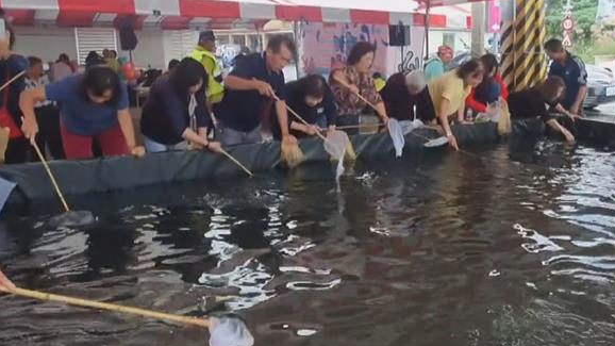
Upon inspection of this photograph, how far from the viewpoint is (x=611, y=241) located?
3380 mm

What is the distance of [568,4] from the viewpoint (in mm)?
22479

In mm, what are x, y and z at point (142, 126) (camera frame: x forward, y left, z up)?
(5051, 1447, 423)

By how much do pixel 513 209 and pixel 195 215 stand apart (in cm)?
235

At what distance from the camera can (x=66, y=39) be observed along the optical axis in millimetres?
12841

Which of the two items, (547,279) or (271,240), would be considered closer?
(547,279)

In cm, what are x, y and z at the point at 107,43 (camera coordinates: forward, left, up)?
(1353, 471, 311)

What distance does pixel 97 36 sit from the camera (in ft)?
43.8

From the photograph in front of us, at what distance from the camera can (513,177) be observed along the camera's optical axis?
5.00 metres

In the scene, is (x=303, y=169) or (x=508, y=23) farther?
(x=508, y=23)

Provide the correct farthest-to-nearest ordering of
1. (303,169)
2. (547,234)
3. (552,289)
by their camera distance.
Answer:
1. (303,169)
2. (547,234)
3. (552,289)

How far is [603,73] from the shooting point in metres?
13.9

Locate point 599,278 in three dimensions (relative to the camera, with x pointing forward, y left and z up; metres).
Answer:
(2.88, -1.56, -0.56)

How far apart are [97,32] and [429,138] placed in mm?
9979

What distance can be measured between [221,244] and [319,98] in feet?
7.68

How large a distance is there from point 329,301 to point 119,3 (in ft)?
17.1

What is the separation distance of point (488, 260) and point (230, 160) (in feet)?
8.94

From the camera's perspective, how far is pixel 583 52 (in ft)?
83.4

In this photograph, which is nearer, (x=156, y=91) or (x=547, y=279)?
(x=547, y=279)

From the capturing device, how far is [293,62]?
586 centimetres

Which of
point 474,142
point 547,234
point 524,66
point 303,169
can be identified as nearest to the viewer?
point 547,234

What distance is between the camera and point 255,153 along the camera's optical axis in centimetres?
531

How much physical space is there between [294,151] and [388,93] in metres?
1.59
